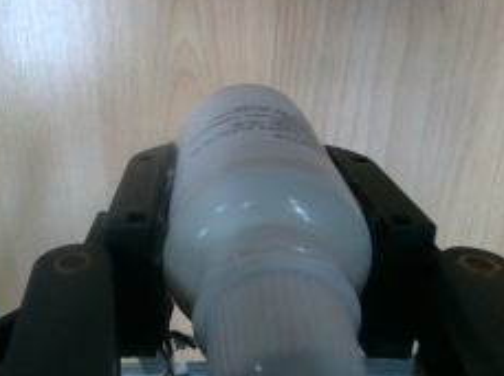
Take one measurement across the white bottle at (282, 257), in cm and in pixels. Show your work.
Actual size ≈ 3.2 cm
Endpoints: (166, 257), (368, 257)
Apparent size = 368 - 166 = 202 px
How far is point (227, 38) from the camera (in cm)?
24.0
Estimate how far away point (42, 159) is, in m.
0.262
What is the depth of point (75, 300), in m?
0.064
